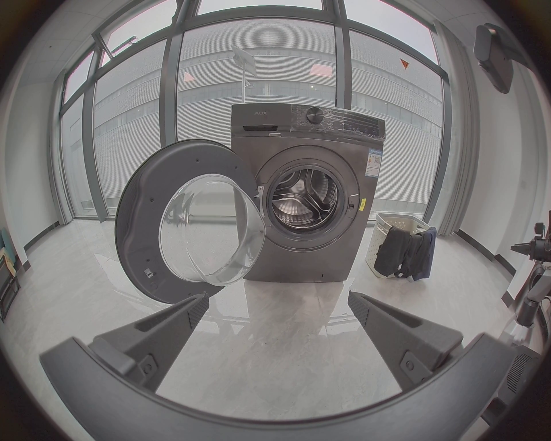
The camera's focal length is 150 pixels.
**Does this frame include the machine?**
yes

